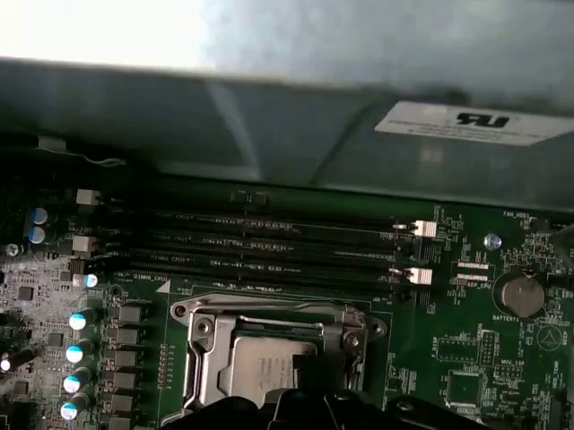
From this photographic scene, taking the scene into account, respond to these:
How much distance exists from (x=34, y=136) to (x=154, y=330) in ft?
0.320

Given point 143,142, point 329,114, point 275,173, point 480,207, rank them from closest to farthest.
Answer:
point 329,114 → point 143,142 → point 275,173 → point 480,207

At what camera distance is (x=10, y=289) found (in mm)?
168

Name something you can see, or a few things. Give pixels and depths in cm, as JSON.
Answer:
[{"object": "cpu cover", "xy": [211, 354], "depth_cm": 16.2}, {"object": "coin battery", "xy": [517, 294], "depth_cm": 16.4}]

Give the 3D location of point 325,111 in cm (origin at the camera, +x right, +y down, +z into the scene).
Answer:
(0.7, -1.9, 6.2)

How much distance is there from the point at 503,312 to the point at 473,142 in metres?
0.134

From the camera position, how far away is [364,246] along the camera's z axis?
16.7 centimetres

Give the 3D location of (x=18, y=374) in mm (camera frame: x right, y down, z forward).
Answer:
(-129, 74, 168)

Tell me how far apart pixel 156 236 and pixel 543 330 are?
0.629ft

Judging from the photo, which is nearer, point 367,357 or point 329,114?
point 329,114

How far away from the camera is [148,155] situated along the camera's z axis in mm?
134

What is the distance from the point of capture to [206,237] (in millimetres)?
167

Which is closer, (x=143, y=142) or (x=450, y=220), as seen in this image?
(x=143, y=142)

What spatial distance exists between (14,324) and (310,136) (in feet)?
0.579

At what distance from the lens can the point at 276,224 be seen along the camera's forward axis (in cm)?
16.7

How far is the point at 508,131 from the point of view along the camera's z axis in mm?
62

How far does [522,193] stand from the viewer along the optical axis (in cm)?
12.7

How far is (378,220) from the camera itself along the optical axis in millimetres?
167
